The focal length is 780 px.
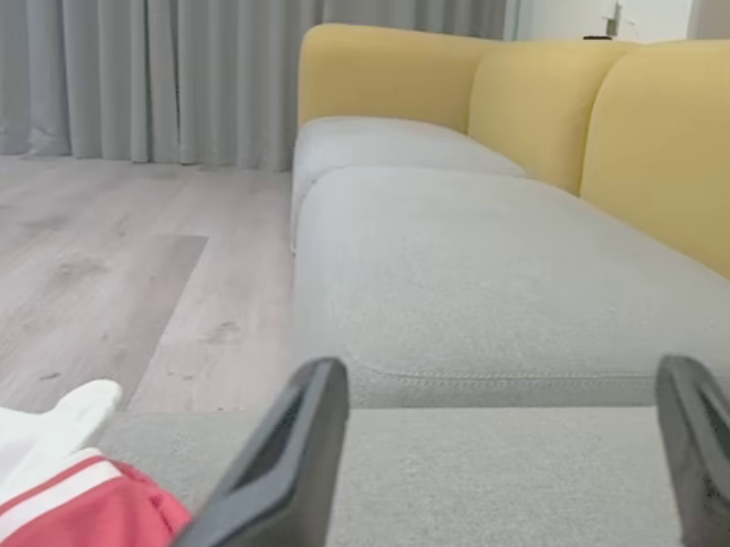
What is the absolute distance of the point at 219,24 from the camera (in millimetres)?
3641

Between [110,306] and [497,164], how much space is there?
0.965 meters

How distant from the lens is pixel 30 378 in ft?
4.713

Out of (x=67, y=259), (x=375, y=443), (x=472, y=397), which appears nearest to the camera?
(x=375, y=443)

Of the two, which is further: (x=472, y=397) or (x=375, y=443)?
(x=472, y=397)

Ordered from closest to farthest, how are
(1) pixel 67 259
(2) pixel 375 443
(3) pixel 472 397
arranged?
(2) pixel 375 443 < (3) pixel 472 397 < (1) pixel 67 259

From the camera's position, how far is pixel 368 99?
9.596 ft

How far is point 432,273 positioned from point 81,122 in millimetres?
3176

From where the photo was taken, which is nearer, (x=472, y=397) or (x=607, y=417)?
(x=607, y=417)

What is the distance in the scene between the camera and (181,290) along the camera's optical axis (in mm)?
1950

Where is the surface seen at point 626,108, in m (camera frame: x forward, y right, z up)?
(1.506, 0.518, 0.331)

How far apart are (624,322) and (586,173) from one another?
39.80 inches

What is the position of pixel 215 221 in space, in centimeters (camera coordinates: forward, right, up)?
(267.1, -47.6, 16.7)

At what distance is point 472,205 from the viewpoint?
1271 millimetres

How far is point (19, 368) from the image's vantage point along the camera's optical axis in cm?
147.6

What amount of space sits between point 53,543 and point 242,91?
3.564m

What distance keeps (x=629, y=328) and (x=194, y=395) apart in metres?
0.873

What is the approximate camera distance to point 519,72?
2221mm

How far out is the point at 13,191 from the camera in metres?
2.939

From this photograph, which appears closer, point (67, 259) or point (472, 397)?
point (472, 397)

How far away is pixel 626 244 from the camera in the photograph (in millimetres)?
1096

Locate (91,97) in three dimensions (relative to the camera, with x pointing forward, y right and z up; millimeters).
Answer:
(3673, -1170, 762)

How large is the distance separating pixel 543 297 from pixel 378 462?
0.423m
